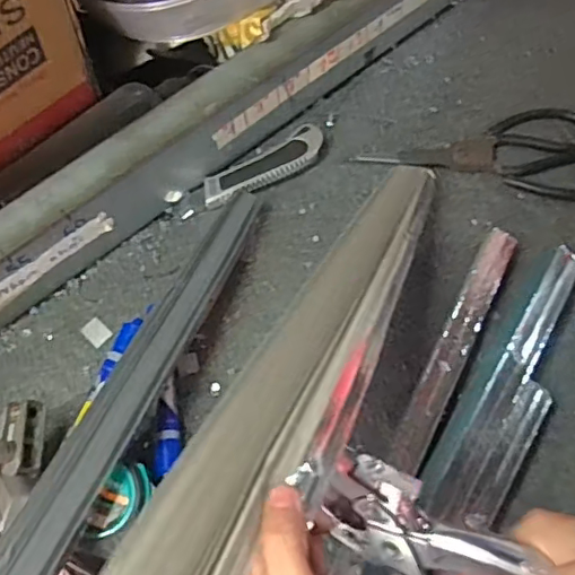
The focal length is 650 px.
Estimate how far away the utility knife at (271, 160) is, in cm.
57.3
